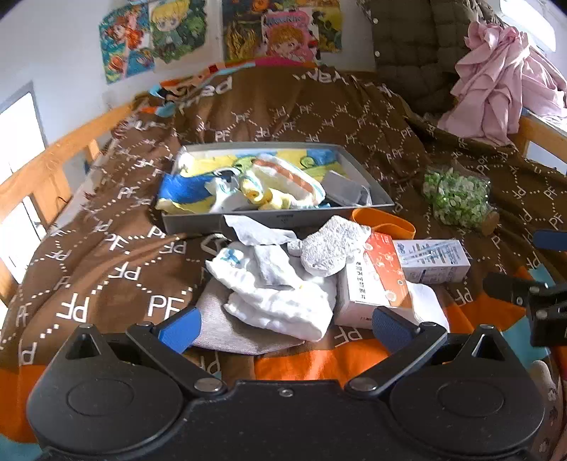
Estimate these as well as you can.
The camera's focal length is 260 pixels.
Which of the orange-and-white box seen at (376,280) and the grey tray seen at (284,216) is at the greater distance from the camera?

the grey tray

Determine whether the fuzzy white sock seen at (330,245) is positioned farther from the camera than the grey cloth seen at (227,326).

yes

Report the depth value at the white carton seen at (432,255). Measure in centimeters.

31.3 centimeters

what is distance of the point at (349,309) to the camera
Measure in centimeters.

24.9 centimeters

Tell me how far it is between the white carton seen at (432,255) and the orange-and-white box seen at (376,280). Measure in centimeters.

11.1 centimeters

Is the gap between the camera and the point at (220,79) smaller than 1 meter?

yes

